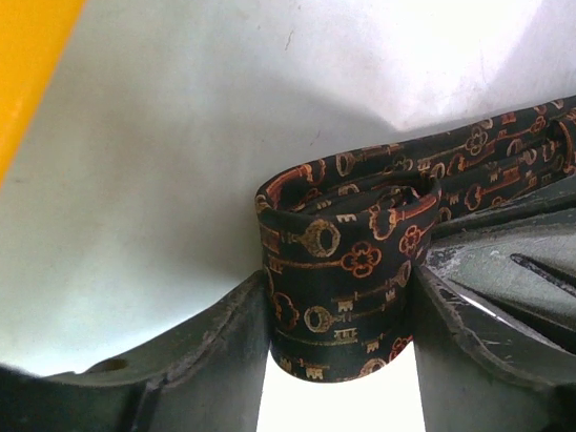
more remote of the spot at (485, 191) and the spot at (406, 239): The spot at (485, 191).
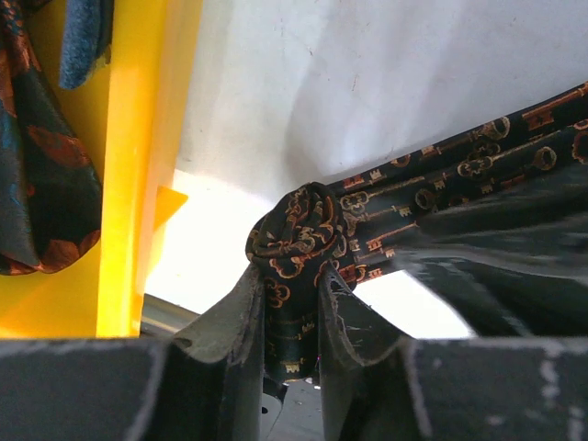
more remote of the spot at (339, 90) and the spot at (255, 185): The spot at (255, 185).
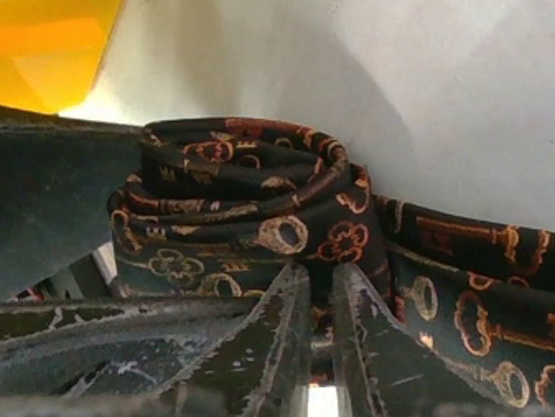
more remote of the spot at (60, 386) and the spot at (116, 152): The spot at (116, 152).
